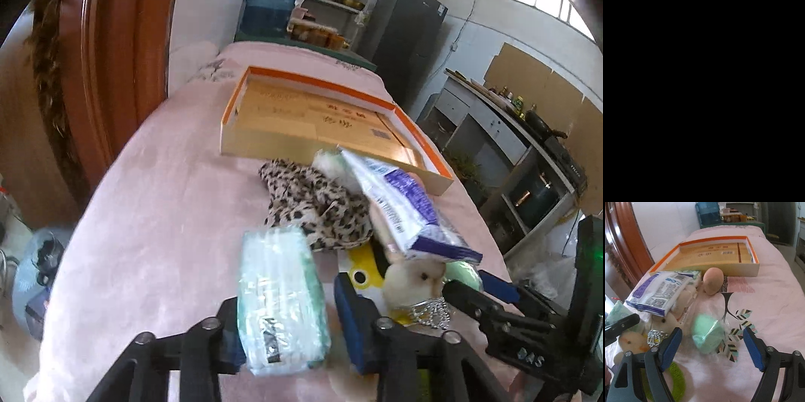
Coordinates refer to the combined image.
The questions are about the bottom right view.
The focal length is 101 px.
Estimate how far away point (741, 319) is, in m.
0.150
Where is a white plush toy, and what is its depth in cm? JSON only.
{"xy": [666, 320], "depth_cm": 12.0}
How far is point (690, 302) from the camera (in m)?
0.153
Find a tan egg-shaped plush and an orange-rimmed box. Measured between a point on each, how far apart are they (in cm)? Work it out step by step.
Tan egg-shaped plush: pixel (713, 282), depth ≈ 18.1 cm
Orange-rimmed box: pixel (756, 267), depth ≈ 18.9 cm
Gap across the image ≈ 9.6 cm
Depth gap = 18.9 - 18.1 = 0.8 cm
Straight-line distance = sqrt(gap across the image^2 + depth gap^2) = sqrt(9.6^2 + 0.8^2) = 9.6 cm
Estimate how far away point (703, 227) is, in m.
1.010
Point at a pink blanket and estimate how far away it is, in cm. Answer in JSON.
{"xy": [780, 304], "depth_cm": 15.2}
